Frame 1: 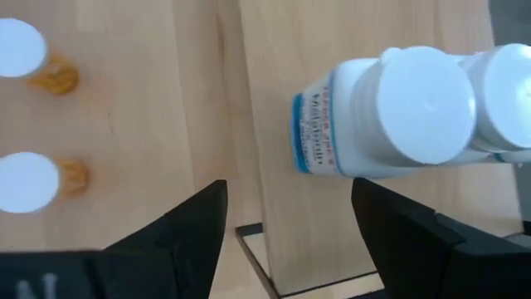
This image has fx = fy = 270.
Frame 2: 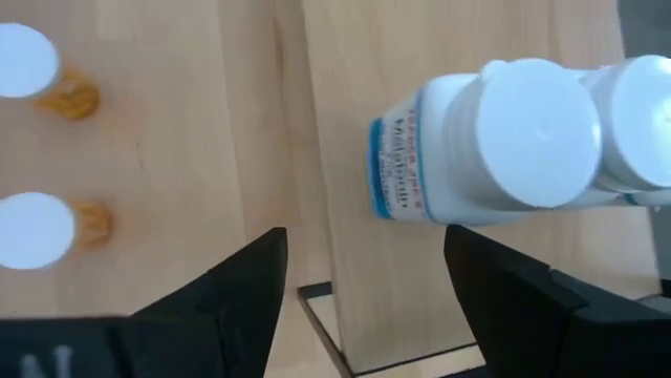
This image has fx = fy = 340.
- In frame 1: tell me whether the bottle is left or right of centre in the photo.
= right
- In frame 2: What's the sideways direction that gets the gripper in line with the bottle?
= right
